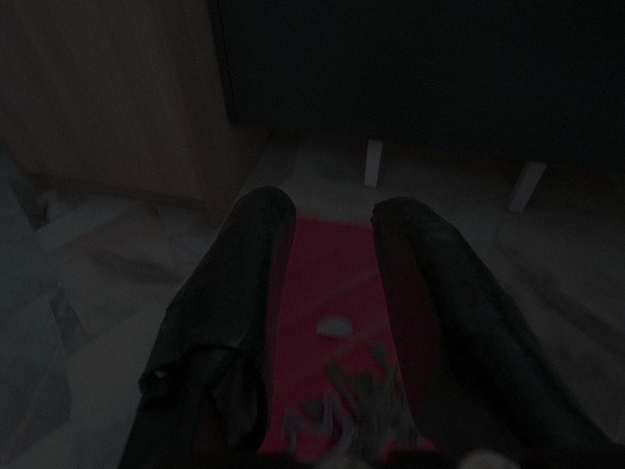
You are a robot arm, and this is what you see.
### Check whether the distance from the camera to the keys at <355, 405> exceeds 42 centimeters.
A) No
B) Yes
A

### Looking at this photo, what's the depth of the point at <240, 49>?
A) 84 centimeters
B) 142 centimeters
A

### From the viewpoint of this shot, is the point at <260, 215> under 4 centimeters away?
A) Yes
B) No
B

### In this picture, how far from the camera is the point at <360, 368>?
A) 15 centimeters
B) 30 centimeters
B

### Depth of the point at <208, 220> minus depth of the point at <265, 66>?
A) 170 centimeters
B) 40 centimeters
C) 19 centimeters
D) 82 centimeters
C

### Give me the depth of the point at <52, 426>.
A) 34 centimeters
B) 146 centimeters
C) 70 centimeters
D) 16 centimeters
C

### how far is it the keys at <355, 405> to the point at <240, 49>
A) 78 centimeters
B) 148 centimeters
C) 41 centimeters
A

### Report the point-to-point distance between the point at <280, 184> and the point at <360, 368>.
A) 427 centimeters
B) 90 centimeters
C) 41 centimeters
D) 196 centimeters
B

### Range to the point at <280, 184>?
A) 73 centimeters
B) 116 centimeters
B

